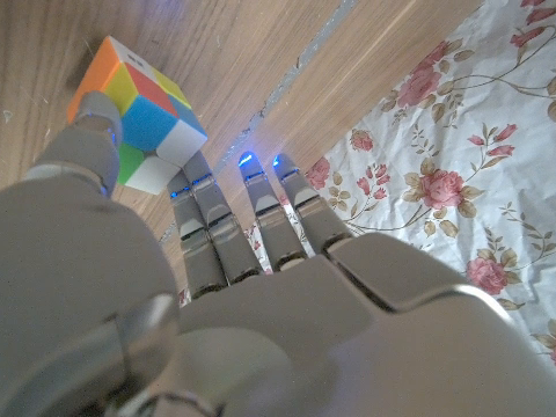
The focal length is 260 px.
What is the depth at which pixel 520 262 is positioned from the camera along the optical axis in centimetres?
38.5

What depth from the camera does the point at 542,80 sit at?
0.370 metres

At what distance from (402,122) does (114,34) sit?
43.4cm

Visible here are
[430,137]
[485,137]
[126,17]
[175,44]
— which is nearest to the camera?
[126,17]

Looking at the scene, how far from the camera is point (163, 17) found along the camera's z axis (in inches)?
6.13

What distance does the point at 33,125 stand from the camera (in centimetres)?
15.1

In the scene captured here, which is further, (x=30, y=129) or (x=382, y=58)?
(x=382, y=58)

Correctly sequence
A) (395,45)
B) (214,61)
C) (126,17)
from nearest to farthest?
1. (126,17)
2. (214,61)
3. (395,45)

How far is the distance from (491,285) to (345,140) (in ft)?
0.971

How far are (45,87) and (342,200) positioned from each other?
45.8 centimetres

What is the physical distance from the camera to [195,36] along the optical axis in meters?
0.178

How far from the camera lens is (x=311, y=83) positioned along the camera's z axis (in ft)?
1.023

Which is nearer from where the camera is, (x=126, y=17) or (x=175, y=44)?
(x=126, y=17)

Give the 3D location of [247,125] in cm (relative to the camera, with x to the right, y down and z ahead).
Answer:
(-3.7, -8.8, 29.9)

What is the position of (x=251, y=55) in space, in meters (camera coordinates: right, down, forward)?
(-0.024, -0.121, 0.224)

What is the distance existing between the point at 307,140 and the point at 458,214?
0.241m

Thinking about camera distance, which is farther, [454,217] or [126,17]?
[454,217]

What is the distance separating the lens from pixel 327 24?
0.253 m

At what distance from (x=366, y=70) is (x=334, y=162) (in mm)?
182

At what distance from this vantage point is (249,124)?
29.9cm

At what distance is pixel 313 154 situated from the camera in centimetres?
50.0

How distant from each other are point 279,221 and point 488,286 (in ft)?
1.353

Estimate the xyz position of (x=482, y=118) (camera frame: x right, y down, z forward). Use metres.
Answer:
(0.274, -0.112, 0.399)
